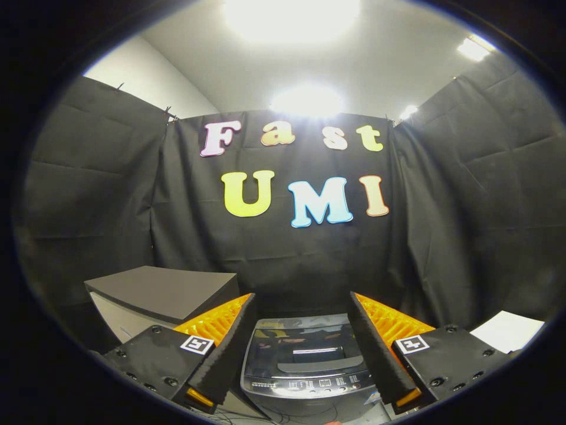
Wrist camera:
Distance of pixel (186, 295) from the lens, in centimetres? 33.3 cm
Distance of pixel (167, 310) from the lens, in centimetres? 25.1 cm
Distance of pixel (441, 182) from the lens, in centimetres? 80.4 cm
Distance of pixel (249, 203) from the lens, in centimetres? 108.0 cm
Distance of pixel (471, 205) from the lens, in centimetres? 58.7 cm
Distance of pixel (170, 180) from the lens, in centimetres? 105.9 cm
